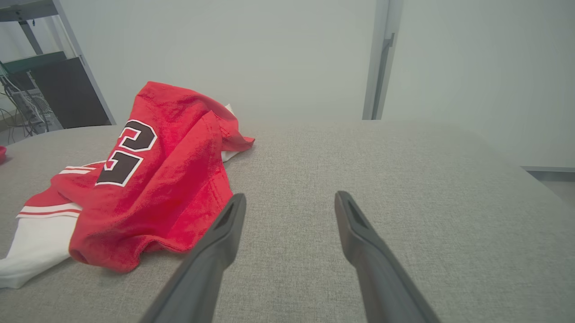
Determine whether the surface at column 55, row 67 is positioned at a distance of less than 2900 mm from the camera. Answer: Yep
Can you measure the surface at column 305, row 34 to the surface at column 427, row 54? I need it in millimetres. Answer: 363 mm
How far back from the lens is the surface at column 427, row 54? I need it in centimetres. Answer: 63.6 cm
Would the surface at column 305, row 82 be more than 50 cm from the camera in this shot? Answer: Yep
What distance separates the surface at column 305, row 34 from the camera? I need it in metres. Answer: 0.644 m
